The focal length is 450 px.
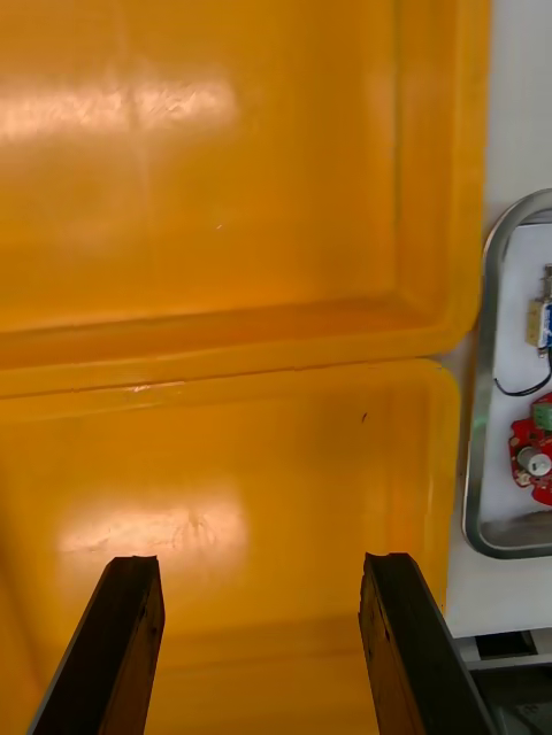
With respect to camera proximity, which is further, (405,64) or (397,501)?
(397,501)

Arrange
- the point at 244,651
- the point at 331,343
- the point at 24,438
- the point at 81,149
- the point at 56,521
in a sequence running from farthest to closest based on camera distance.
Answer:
the point at 244,651, the point at 56,521, the point at 24,438, the point at 81,149, the point at 331,343

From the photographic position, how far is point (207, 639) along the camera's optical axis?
1.229ft

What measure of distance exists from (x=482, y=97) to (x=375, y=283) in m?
0.118

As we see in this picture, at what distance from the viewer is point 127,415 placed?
0.311 meters

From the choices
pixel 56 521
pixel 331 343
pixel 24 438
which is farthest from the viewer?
pixel 56 521

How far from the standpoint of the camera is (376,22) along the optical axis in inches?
9.76

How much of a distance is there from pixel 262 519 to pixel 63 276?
0.223 meters

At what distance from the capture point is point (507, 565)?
369 mm

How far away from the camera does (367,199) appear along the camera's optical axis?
0.276 metres

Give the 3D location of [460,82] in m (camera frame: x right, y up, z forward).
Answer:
(0.088, 0.123, 0.200)

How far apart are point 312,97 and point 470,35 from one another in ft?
0.294

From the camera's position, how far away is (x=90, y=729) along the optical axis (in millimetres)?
66

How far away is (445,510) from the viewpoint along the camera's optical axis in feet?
0.888

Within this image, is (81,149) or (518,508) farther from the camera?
(518,508)

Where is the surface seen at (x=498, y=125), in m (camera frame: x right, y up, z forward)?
(0.140, 0.139, 0.268)

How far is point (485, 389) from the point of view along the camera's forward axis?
293 millimetres

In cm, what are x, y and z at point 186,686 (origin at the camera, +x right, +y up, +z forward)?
(-6.5, -27.3, 36.9)

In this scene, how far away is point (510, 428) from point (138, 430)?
0.266m

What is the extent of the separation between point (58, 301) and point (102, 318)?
3.0 cm

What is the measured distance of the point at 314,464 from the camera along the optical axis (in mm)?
331

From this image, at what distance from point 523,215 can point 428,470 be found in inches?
6.15

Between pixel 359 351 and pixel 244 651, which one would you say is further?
pixel 244 651
